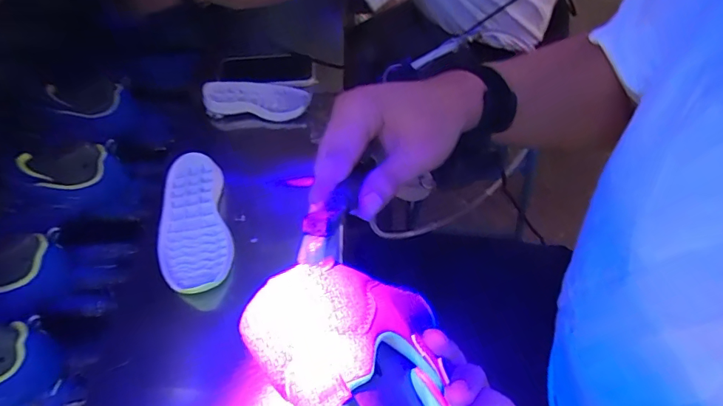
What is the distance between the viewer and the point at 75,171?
588mm

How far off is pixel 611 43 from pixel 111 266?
597 millimetres

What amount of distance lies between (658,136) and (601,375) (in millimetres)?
166

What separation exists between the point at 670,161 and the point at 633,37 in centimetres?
16.0

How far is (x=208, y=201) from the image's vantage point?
1.859 feet

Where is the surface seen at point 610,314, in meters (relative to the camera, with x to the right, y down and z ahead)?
(0.170, 0.076, 0.309)

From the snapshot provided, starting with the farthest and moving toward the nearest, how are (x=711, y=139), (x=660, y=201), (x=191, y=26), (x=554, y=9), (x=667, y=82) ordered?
(x=191, y=26) → (x=554, y=9) → (x=667, y=82) → (x=660, y=201) → (x=711, y=139)

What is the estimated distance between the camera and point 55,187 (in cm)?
57.4

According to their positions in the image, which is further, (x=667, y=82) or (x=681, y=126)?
(x=667, y=82)

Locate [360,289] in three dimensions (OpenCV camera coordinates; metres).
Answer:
(-0.001, 0.044, 0.227)

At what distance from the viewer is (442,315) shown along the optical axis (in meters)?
0.645

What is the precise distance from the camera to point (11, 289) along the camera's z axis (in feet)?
1.622

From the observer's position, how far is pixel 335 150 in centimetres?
28.5

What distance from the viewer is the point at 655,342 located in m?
0.264

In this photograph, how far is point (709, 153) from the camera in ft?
0.789

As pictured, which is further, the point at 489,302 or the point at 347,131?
the point at 489,302

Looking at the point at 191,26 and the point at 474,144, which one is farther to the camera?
the point at 191,26

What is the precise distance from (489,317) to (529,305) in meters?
0.058

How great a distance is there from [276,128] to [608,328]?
520 millimetres

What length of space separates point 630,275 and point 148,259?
1.742 feet

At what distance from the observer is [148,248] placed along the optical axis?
0.583 m

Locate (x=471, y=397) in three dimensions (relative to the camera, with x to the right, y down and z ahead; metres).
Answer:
(0.055, 0.098, 0.227)

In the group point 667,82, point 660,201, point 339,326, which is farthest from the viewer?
point 667,82
